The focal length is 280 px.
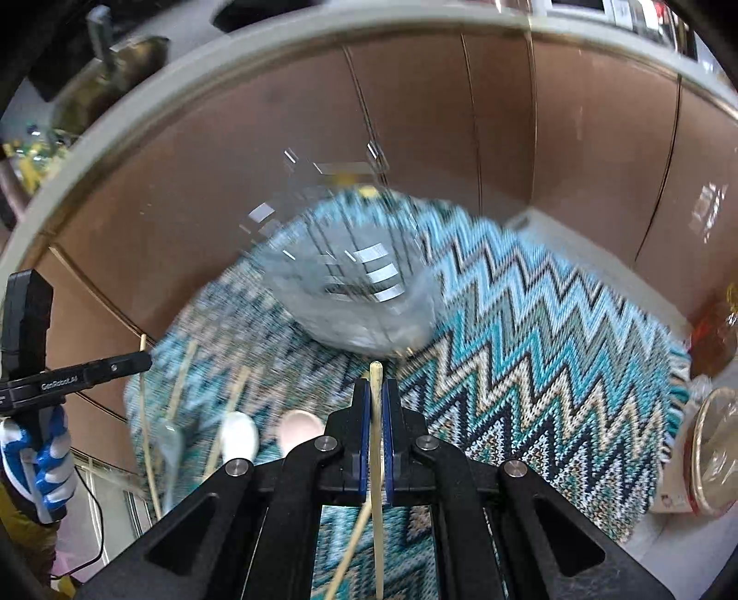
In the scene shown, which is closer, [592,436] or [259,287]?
[592,436]

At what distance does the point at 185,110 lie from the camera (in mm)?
234

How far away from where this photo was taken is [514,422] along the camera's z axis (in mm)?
192

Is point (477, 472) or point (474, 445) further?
point (474, 445)

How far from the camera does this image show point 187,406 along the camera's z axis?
0.269m

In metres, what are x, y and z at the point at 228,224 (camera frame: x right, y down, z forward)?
(-0.225, -0.138, 0.379)

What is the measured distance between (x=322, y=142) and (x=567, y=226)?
2.934ft

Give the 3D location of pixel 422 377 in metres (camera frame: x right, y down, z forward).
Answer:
(0.040, 0.053, 0.235)

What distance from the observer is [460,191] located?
0.629 metres

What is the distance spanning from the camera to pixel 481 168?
0.620 m

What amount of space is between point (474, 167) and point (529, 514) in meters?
0.721

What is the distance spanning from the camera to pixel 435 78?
15.56 inches

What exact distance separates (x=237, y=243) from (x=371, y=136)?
28.8 centimetres

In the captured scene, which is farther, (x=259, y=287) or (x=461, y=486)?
(x=259, y=287)

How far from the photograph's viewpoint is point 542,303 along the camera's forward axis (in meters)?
0.246

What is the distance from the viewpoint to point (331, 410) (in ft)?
0.774

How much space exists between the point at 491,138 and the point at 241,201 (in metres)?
0.597

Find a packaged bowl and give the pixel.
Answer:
[715,453]
